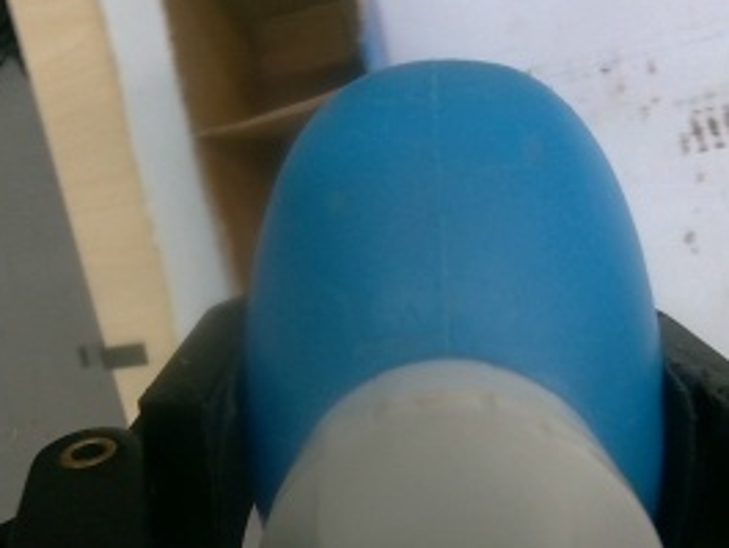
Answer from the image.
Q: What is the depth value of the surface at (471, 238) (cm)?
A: I'd estimate 7.6 cm.
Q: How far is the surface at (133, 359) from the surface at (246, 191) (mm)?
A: Around 260 mm.
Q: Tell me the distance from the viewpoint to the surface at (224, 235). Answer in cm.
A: 32.1 cm.
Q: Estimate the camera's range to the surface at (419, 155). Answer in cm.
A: 8.1 cm.
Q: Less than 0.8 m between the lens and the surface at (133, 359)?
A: yes
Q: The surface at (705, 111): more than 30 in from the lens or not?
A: no
